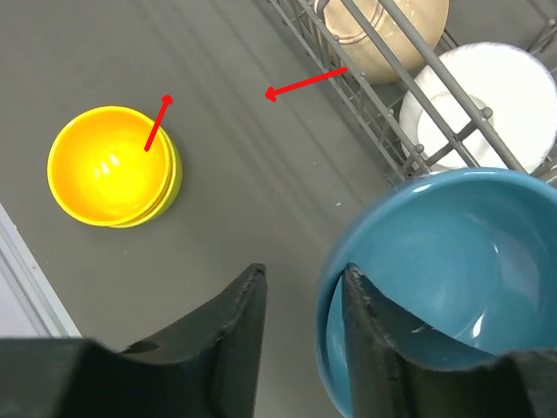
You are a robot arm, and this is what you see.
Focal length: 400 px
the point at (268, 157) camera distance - 0.422 metres.
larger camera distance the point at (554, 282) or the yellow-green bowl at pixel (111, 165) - The yellow-green bowl at pixel (111, 165).
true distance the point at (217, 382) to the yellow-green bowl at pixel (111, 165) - 0.366 metres.
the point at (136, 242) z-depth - 0.445 metres.
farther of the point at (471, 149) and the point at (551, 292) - The point at (471, 149).
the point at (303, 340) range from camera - 0.399 metres.
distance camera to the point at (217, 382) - 0.073 metres.
